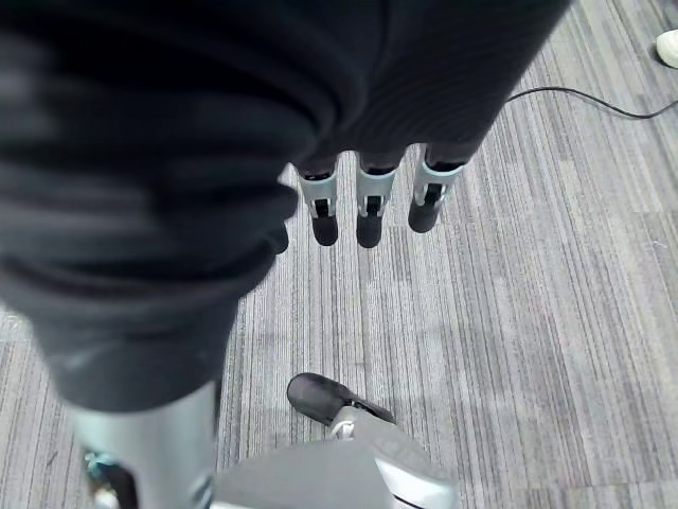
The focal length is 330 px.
depth from camera for point (x=242, y=257)
In centimeters, please. Roughly is fine.
=> 7 cm.
Compute the depth of point (x=51, y=111) in camera coordinates. In centimeters, please. Roughly is fine.
=> Point (x=51, y=111) sits about 4 cm away.
Which object lies further away from the lens, point (x=255, y=173) or point (x=426, y=205)?
=> Point (x=426, y=205) sits farther back.
Depth reading at point (x=424, y=59), in centimeters? Roughly is fine.
=> That's 7 cm.
Along the viewing direction, how far away is point (x=104, y=301), in centimeters? Roughly is fine.
=> Estimated at 6 cm.
Please verify whether the lens is less than 3 cm from point (x=549, y=32).
=> No.
